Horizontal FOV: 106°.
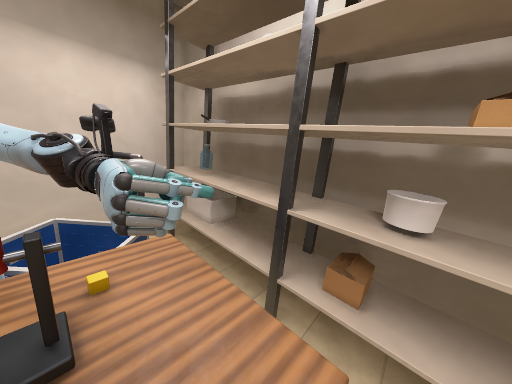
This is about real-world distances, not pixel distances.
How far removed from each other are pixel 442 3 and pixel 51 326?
1.53 m

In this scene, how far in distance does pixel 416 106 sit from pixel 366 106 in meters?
0.30

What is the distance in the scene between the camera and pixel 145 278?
59.9 centimetres

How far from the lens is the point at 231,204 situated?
2.21 metres

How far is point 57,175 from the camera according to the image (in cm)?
31.7

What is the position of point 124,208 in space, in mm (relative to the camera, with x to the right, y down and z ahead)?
(-154, 19, 226)

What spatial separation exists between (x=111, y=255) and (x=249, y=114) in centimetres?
192.5

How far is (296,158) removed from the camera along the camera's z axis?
1119 mm

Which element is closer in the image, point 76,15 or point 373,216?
point 373,216

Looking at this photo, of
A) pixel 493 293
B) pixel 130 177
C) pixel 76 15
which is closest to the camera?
pixel 130 177

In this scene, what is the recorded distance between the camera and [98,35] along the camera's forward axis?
2.19 m

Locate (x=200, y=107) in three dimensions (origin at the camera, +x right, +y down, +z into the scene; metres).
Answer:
(-0.807, -1.229, 2.808)

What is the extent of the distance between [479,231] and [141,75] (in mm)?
3648

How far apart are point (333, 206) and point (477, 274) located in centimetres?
74.0

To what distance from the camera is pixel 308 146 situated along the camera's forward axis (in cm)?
177.2

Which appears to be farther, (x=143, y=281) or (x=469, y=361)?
(x=469, y=361)

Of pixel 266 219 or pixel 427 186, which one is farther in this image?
pixel 266 219

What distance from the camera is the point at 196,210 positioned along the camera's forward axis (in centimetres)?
219.8

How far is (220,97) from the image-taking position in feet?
8.19

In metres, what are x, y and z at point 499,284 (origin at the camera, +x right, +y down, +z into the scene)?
(0.824, 0.313, 0.654)

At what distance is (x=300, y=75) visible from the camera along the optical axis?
1036 mm

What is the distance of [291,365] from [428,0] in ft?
4.24

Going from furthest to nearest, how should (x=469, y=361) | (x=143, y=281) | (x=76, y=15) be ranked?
(x=76, y=15)
(x=469, y=361)
(x=143, y=281)
